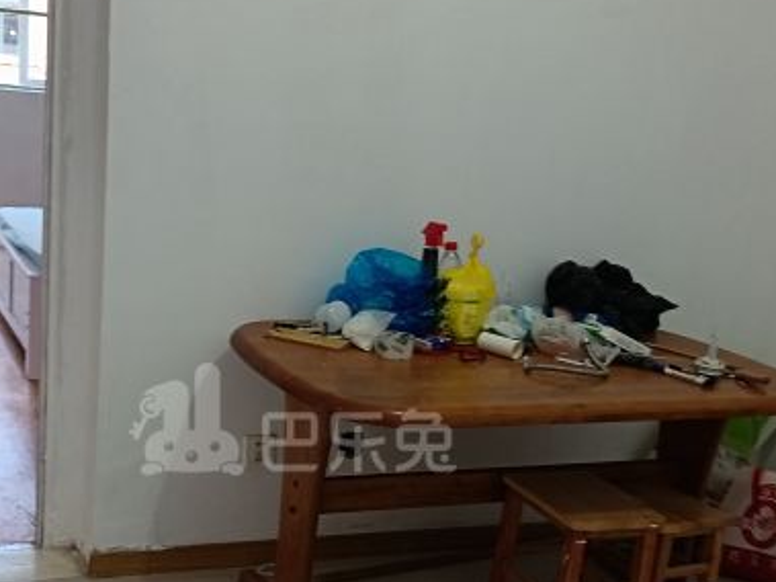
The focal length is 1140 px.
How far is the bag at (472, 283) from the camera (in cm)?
293.5
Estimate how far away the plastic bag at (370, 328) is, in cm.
277.0
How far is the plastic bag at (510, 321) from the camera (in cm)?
300.0
